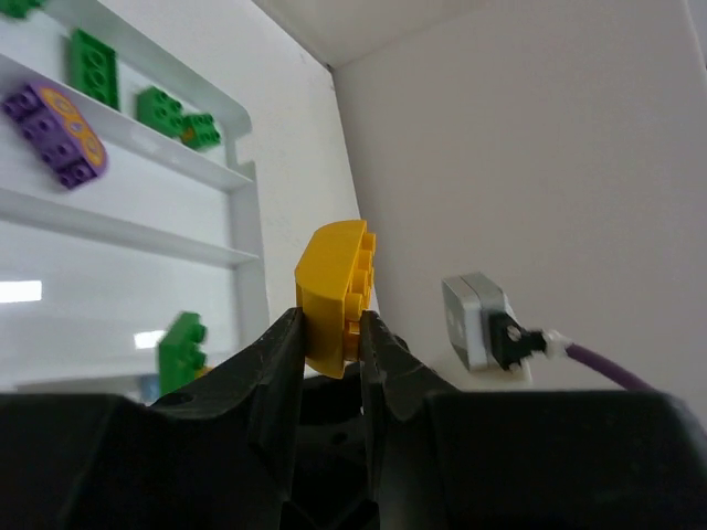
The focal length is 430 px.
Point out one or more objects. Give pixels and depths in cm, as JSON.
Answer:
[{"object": "yellow rounded lego", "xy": [335, 289], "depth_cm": 13.5}]

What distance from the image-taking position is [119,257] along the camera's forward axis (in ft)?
1.030

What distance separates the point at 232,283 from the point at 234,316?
0.108 feet

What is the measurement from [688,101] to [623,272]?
0.839 feet

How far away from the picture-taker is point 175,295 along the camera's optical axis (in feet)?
1.157

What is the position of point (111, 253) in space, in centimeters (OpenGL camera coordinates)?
(-17.6, 1.3, -30.8)

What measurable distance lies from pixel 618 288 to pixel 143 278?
0.634 meters

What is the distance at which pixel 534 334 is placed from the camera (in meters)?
0.200

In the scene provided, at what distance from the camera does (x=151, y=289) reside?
1.094 ft

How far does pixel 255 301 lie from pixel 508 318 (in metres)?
0.268

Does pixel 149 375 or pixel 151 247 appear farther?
pixel 151 247

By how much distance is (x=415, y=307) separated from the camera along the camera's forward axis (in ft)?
2.521

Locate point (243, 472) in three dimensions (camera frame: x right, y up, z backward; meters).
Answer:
(-0.018, -0.032, -0.068)

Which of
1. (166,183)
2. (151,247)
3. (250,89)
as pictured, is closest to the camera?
(151,247)

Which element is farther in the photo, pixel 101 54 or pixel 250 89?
pixel 250 89

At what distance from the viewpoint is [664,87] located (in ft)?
2.027

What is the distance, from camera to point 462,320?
0.705 ft

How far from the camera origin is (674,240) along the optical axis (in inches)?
24.01
